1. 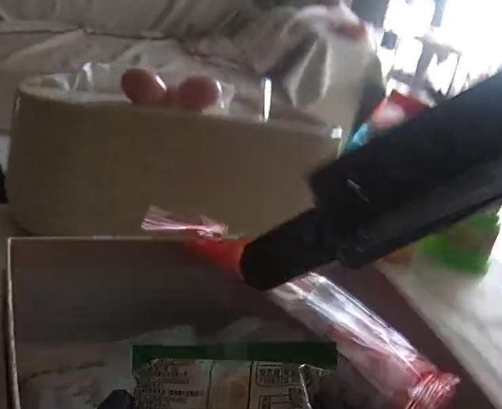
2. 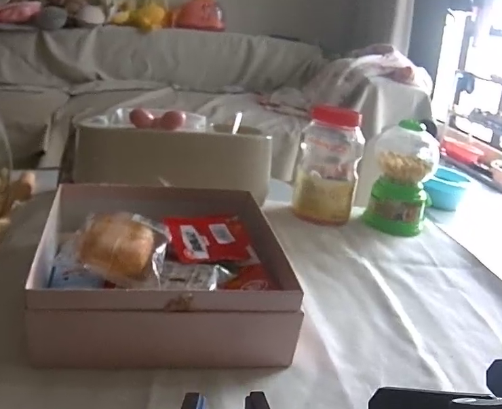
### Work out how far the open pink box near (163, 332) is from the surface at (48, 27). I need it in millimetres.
2080 millimeters

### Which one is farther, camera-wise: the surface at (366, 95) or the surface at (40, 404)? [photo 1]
the surface at (366, 95)

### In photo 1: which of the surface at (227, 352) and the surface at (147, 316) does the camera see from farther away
the surface at (147, 316)

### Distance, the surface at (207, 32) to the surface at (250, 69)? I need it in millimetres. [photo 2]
265 millimeters

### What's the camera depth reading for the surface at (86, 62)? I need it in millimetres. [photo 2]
2109 millimeters

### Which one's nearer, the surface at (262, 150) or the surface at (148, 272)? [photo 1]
the surface at (148, 272)

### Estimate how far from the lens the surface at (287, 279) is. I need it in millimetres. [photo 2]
394 millimeters

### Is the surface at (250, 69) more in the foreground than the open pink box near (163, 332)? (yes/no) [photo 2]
no

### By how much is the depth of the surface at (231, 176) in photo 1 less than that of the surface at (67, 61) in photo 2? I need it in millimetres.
1741 millimeters

